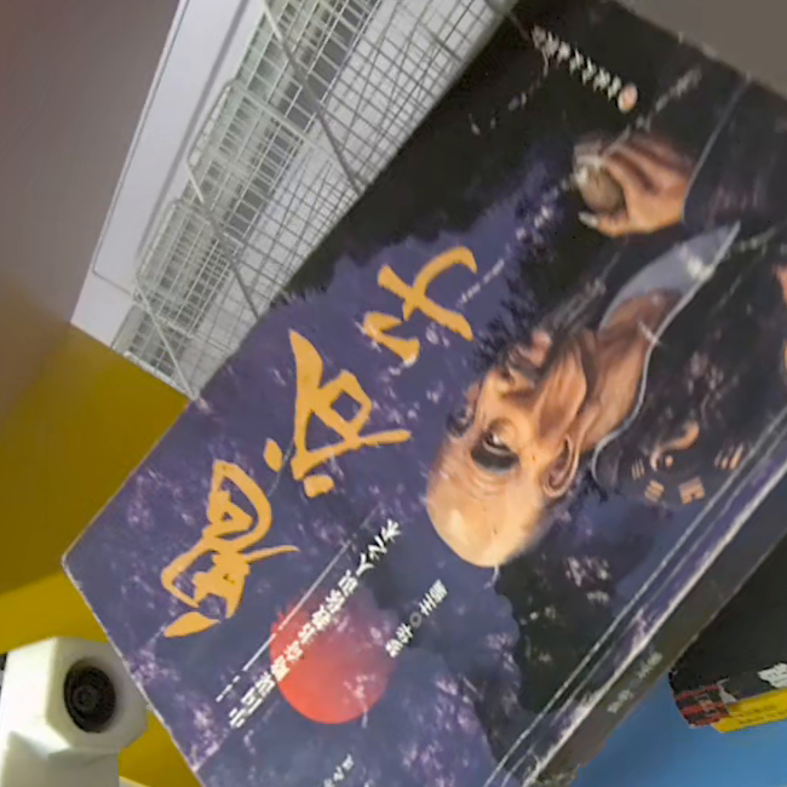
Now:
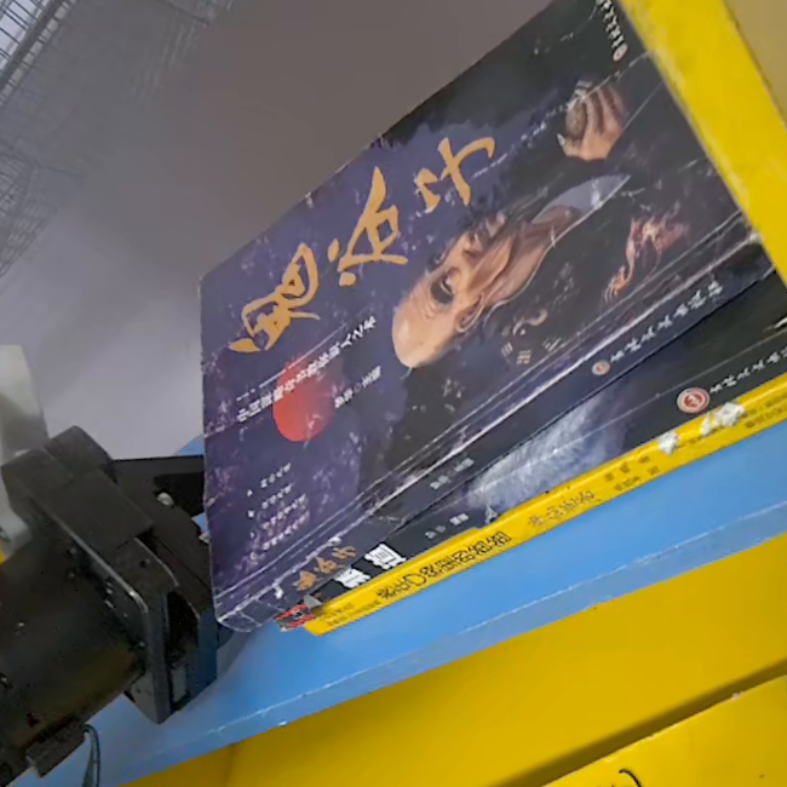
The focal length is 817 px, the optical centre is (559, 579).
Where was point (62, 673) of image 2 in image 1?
moved
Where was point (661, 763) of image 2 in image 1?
out of view
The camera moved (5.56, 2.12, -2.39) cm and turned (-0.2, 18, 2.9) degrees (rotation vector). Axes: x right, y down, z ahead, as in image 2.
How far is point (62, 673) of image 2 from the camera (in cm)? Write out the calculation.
Same point in image 1: it moved, so can't triangulate
Estimated depth ≈ 24.4 cm
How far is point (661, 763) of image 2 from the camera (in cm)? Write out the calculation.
Same point in image 1: out of view, so can't triangulate
Estimated depth ≈ 30.3 cm
